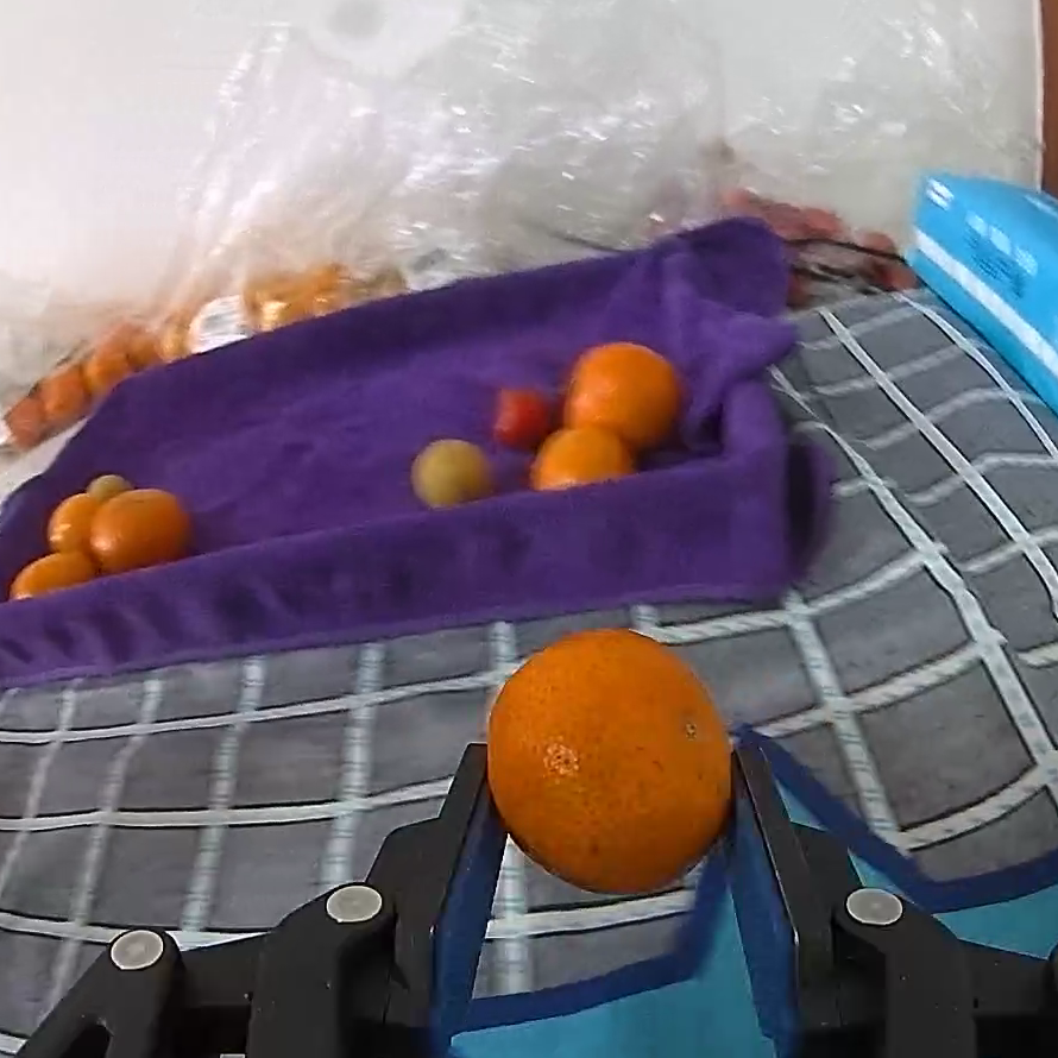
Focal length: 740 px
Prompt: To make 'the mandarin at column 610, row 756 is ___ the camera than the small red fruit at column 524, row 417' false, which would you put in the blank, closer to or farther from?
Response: farther from

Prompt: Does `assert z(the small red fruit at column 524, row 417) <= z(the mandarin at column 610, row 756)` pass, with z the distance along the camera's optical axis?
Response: no

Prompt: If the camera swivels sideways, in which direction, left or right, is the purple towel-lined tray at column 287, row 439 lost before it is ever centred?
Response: right

